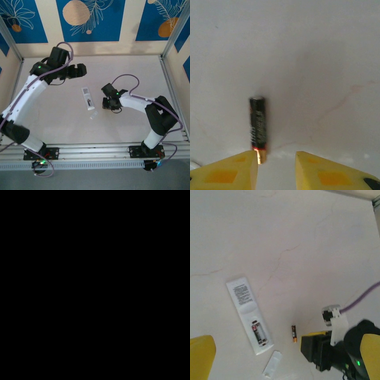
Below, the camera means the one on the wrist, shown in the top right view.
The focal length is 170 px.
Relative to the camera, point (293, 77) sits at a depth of 4.1 in.
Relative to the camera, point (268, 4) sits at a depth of 3.9 in.
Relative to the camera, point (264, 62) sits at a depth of 4.2 in.
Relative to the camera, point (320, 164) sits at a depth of 2.9 in.
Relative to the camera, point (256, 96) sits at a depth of 4.4 in.
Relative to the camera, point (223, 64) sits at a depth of 4.4 in.
